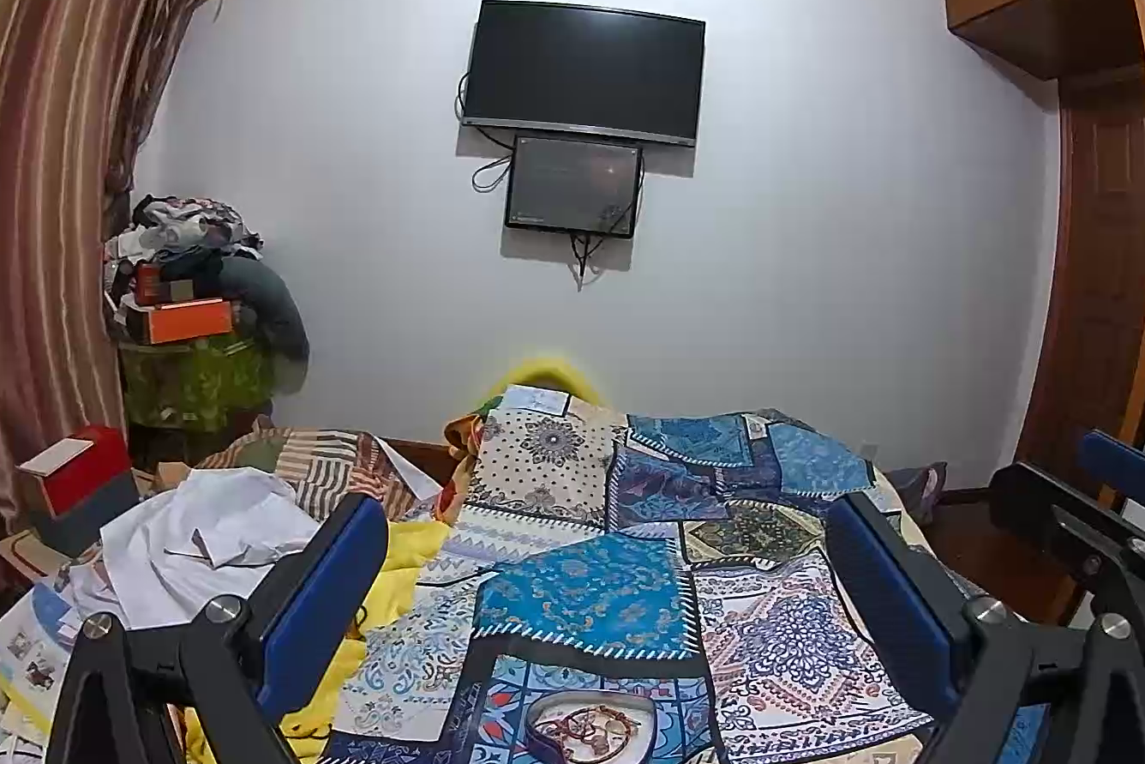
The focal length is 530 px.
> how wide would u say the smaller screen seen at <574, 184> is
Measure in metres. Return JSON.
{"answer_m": 0.390}
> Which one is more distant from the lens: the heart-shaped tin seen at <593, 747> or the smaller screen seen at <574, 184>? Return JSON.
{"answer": "smaller screen"}
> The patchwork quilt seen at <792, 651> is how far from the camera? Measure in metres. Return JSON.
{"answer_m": 0.391}
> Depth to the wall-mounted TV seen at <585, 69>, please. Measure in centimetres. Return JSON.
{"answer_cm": 148.3}
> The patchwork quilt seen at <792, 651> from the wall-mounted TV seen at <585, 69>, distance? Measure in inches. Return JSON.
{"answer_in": 62.7}
